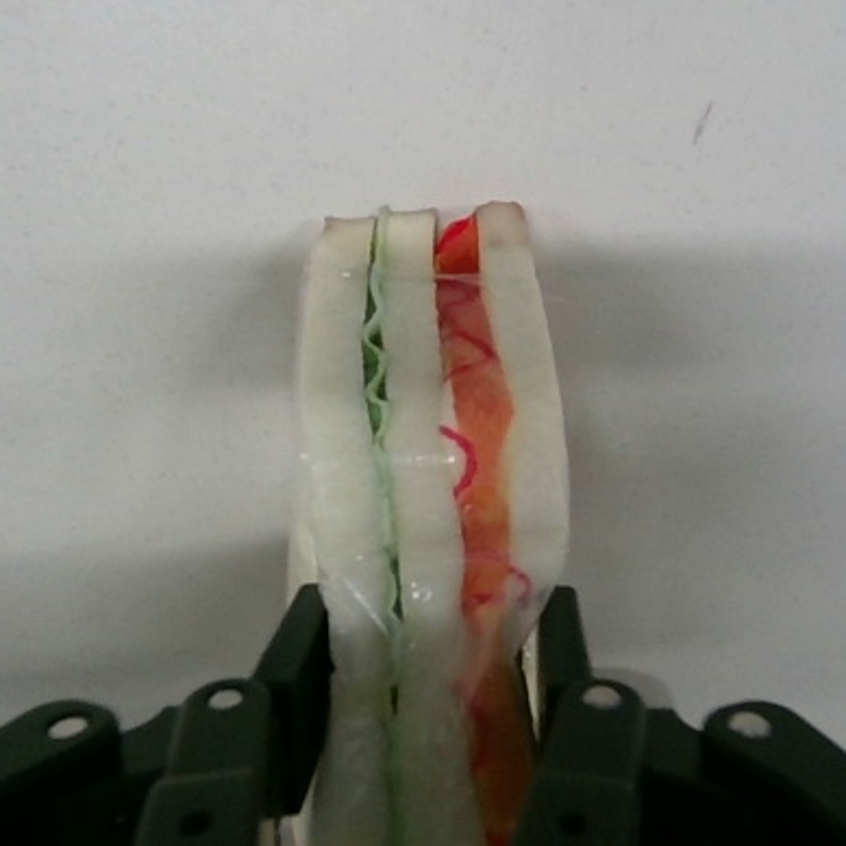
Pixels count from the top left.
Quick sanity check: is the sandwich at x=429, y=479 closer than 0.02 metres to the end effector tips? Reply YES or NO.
NO
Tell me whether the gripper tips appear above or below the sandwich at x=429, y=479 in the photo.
below
